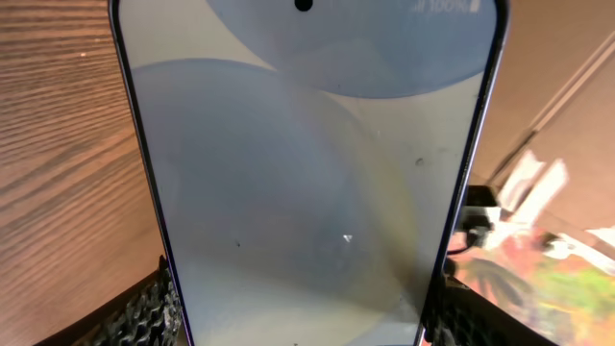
**Is the phone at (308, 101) positioned less than 0.031m from the arm's fingertips?
A) No
B) Yes**
A

